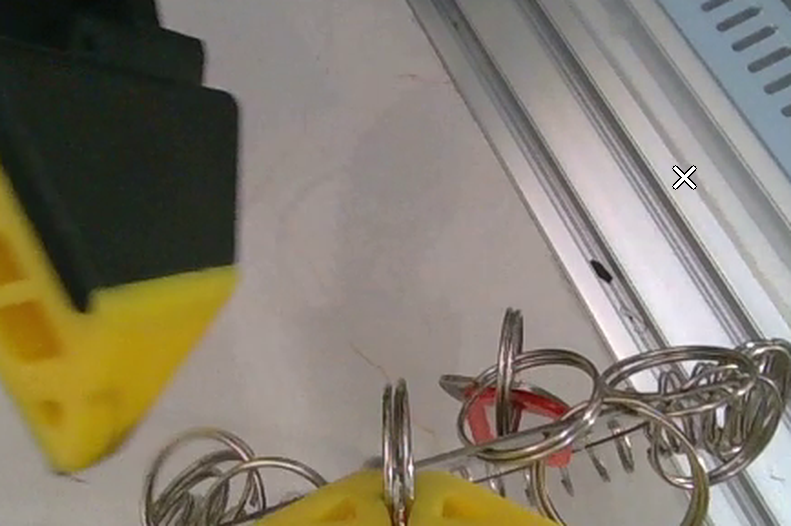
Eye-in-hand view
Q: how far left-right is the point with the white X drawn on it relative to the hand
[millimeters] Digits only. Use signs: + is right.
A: 108
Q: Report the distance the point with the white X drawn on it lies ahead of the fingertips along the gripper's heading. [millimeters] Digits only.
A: 189
